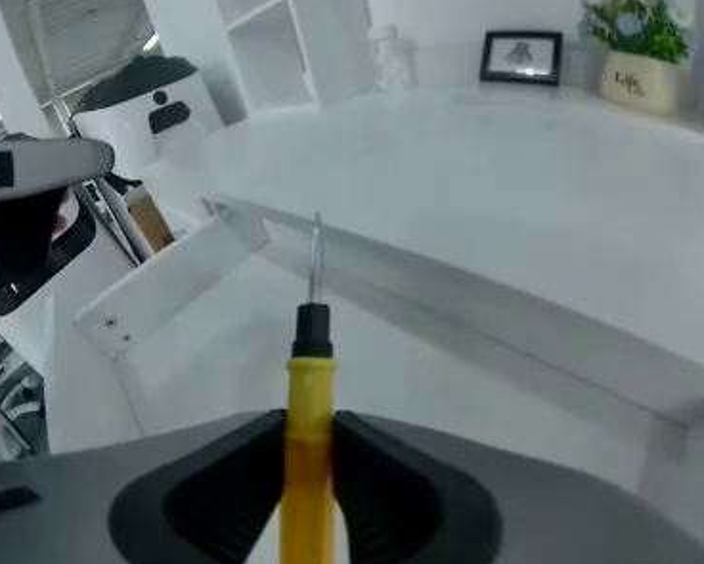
is there a screwdriver here
True or false?
Answer: True
